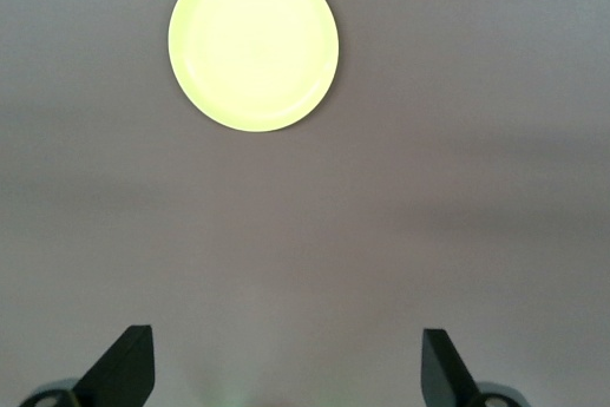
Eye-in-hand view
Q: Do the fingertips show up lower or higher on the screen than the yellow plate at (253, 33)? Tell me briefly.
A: In the shot, the fingertips appear lower than the yellow plate at (253, 33).
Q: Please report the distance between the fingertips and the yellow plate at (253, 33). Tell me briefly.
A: That's about 0.408 m.
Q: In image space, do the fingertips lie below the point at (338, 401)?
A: No.
